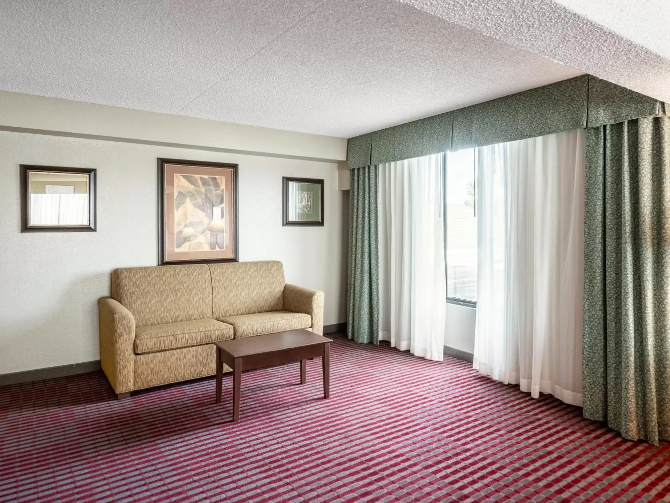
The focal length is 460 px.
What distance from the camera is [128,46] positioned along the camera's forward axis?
102 inches

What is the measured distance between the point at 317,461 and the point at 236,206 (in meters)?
2.90

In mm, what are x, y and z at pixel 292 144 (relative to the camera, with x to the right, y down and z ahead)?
(-466, -1168, 4986)

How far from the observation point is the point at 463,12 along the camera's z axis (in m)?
1.57

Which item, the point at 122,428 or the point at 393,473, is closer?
the point at 393,473

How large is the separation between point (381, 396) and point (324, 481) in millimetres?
1237

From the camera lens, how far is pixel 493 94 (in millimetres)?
3615

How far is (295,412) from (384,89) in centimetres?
246

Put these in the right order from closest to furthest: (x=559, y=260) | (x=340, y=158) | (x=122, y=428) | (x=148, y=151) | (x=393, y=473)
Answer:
(x=393, y=473), (x=122, y=428), (x=559, y=260), (x=148, y=151), (x=340, y=158)

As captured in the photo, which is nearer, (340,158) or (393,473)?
(393,473)

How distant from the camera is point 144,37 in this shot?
2.49 meters

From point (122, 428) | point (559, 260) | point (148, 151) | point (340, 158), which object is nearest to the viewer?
point (122, 428)

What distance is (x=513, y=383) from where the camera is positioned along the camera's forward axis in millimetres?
3803

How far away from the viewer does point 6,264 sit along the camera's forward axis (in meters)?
3.63

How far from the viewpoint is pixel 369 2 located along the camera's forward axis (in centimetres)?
211

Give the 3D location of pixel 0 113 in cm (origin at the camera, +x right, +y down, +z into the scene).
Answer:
(-255, -105, 340)

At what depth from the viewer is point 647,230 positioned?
2.85 metres

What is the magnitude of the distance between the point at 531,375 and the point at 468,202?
168cm

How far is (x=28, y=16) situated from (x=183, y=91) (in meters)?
1.33

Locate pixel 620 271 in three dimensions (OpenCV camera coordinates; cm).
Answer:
(181, 12, 297)

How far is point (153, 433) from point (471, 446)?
1.97 m

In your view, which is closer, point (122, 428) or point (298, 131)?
point (122, 428)

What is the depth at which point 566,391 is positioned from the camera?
3.40 metres
